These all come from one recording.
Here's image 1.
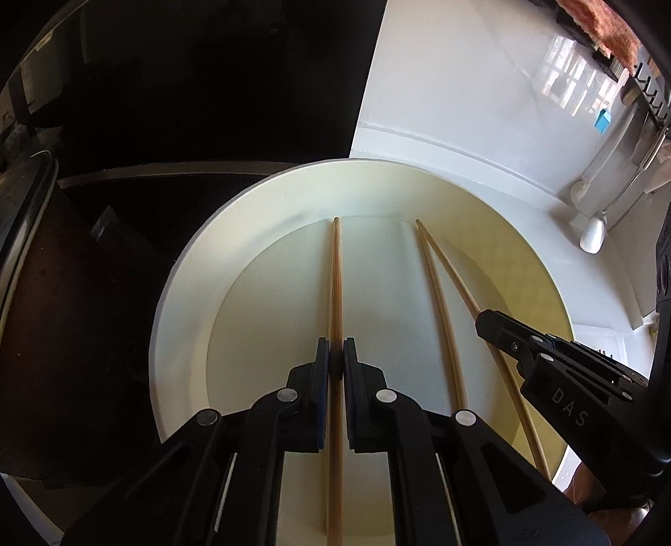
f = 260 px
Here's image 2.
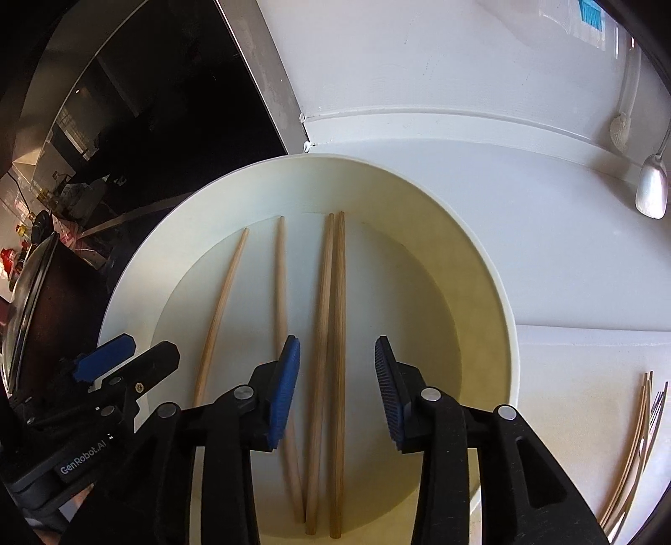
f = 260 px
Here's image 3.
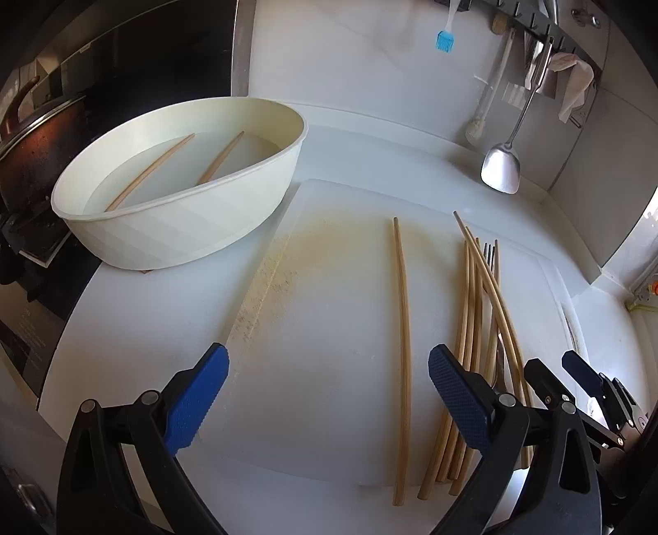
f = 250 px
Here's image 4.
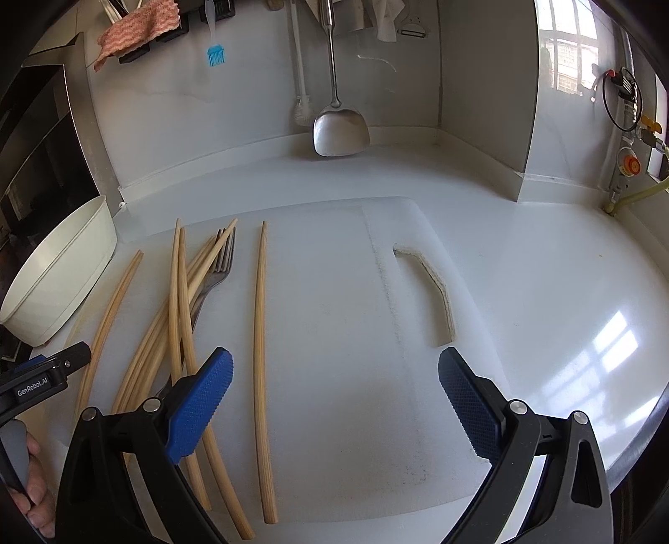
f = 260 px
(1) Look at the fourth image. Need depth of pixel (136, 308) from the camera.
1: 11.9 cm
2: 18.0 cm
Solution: 2
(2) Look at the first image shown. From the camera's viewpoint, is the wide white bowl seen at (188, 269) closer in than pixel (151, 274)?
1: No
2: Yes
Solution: 2
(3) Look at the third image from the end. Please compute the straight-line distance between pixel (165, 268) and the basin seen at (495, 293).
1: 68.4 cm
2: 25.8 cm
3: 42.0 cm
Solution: 2
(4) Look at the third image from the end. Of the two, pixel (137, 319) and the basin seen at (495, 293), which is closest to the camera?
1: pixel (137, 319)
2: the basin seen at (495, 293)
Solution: 2
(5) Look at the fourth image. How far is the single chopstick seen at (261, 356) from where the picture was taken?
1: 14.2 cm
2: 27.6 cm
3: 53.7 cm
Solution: 1
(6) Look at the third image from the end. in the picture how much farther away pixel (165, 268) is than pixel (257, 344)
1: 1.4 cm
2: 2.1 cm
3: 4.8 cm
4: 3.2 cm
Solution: 4
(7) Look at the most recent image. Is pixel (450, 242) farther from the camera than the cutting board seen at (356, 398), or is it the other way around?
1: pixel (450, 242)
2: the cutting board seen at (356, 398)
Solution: 1
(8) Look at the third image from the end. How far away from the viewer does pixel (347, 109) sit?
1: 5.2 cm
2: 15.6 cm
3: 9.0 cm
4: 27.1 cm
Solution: 4
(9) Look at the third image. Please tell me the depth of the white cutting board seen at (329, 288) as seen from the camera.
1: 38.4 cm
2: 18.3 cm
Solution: 2
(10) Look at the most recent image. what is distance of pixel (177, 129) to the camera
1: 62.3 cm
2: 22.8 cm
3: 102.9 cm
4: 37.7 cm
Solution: 4
